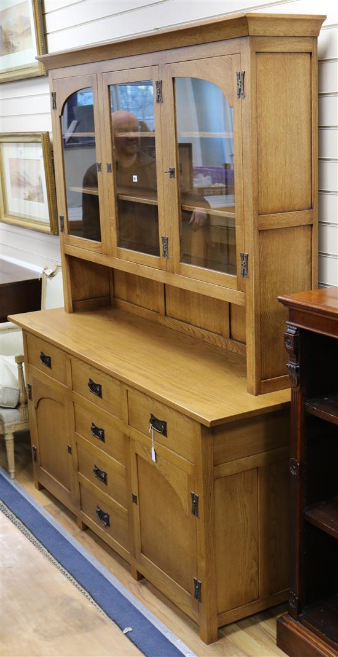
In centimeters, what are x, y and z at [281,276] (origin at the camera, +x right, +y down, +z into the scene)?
(37, -17, 243)

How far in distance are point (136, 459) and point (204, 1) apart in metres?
1.83

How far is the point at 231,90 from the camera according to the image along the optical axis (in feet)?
7.54

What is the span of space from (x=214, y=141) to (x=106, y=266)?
1.43 metres

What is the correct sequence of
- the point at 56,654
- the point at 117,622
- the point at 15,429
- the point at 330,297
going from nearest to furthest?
the point at 56,654 < the point at 330,297 < the point at 117,622 < the point at 15,429

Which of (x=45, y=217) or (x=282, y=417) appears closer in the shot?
(x=282, y=417)

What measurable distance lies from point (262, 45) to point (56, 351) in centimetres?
165

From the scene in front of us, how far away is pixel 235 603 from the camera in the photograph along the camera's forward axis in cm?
260

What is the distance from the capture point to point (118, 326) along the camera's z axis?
3.42 m

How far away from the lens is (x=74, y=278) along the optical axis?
12.0 feet

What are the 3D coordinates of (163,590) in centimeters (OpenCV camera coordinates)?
(-2, 100, 278)

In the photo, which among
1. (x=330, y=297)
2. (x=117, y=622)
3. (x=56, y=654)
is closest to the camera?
(x=56, y=654)

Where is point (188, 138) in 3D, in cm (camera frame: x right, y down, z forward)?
(7, -67, 256)

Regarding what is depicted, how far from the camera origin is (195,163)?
256cm

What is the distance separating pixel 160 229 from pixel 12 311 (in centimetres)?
194

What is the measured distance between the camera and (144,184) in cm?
286

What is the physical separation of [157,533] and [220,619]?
1.27 feet

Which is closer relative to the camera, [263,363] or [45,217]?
[263,363]

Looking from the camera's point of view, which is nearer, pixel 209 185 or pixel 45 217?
pixel 209 185

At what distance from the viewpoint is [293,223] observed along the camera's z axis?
2.42 m

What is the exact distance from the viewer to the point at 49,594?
4.35 feet

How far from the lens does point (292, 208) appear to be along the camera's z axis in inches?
95.0

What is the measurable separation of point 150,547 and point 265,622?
506 mm
